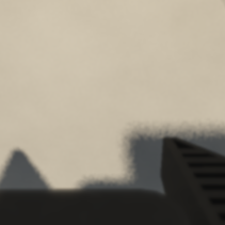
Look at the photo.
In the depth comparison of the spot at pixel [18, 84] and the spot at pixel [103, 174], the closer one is the spot at pixel [18, 84].
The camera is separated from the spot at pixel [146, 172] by 180 millimetres.
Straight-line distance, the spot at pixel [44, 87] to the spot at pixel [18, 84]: 10 millimetres.
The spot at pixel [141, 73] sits 145 millimetres from the camera.
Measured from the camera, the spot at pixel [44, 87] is 154 millimetres away.
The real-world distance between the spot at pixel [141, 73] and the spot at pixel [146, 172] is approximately 53 millimetres.
